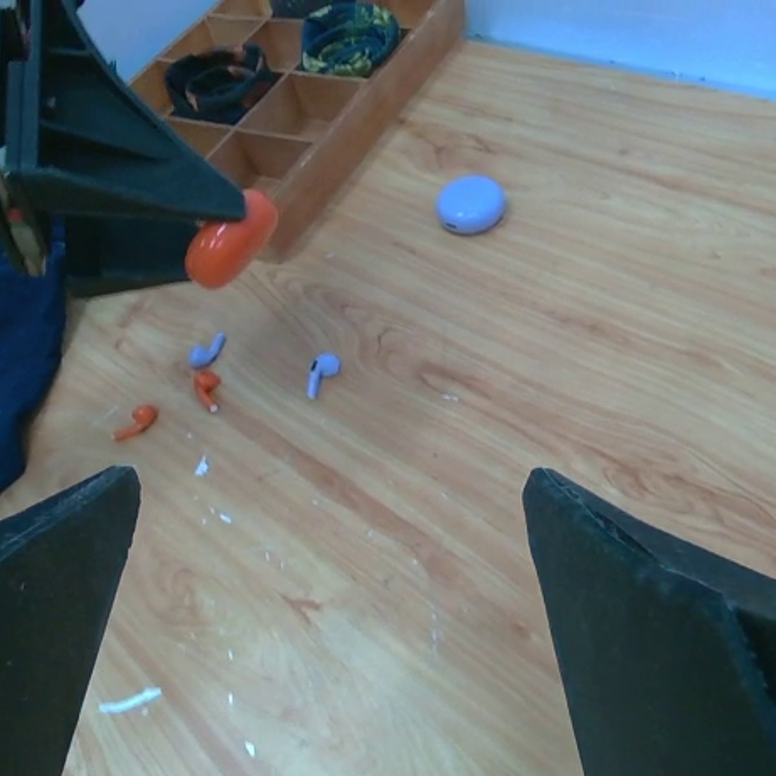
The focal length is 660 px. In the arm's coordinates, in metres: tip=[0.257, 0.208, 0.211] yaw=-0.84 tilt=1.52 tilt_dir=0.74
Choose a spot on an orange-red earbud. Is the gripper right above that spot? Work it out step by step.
Orange-red earbud: pixel (147, 413)
Spot straight below the gripper: (428, 695)
Offset right in the image ≈ -0.174 m
Offset up in the image ≈ 0.183 m
Image right, in the arm's axes = (cos(yaw), sin(yaw)) = (cos(-0.84), sin(-0.84)) = (0.667, -0.745)
Image up, in the arm's axes = (-sin(yaw), cos(yaw)) = (0.745, 0.667)
Move = offset right · image right + offset up · image up = -0.174 · (0.667, -0.745) + 0.183 · (0.745, 0.667) = (0.020, 0.252) m
Target = tip + move = (0.257, 0.208) + (0.020, 0.252) = (0.277, 0.460) m
Length of the move = √(0.020² + 0.252²) = 0.253 m
Lined up (within 0.02 m)? 0.253 ≥ 0.02, so no
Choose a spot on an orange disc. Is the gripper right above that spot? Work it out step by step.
Orange disc: pixel (221, 251)
Spot straight below the gripper: (428, 695)
Offset right in the image ≈ -0.057 m
Offset up in the image ≈ 0.136 m
Image right, in the arm's axes = (cos(yaw), sin(yaw)) = (cos(-0.84), sin(-0.84)) = (0.667, -0.745)
Image up, in the arm's axes = (-sin(yaw), cos(yaw)) = (0.745, 0.667)
Move = offset right · image right + offset up · image up = -0.057 · (0.667, -0.745) + 0.136 · (0.745, 0.667) = (0.063, 0.133) m
Target = tip + move = (0.257, 0.208) + (0.063, 0.133) = (0.320, 0.341) m
Length of the move = √(0.063² + 0.133²) = 0.147 m
Lined up (within 0.02 m)? 0.147 ≥ 0.02, so no
